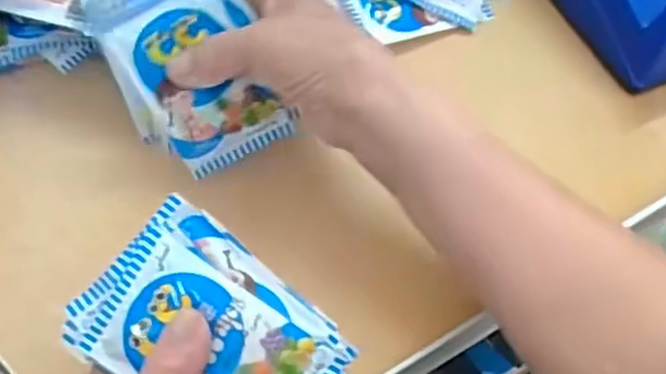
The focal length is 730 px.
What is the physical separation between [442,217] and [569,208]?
0.06 m

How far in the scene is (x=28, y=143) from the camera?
0.46 meters

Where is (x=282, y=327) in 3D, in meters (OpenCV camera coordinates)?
(-0.021, 0.059, 0.309)

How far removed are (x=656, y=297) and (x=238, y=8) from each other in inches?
9.85

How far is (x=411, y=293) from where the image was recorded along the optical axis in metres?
0.45

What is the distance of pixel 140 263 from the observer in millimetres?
319

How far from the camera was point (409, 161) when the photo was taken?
359 millimetres

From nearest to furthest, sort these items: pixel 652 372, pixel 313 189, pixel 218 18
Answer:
pixel 652 372, pixel 218 18, pixel 313 189

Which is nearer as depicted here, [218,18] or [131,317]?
[131,317]

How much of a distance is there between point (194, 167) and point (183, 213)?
88 mm

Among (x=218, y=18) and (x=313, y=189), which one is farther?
(x=313, y=189)

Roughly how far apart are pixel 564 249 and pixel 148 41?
23.6cm

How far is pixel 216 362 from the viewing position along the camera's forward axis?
313mm

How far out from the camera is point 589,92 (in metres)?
0.50

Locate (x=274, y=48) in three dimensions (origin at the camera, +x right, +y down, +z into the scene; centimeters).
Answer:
(-2.9, -6.8, 36.3)

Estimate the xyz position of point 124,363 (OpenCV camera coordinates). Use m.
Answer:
(-0.092, 0.078, 0.320)

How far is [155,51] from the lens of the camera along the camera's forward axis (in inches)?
15.43

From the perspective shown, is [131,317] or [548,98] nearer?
[131,317]

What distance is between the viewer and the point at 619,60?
491 millimetres

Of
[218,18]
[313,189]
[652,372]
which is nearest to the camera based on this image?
[652,372]

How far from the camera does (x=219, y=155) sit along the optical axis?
427 millimetres

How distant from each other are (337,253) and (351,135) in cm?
11.6
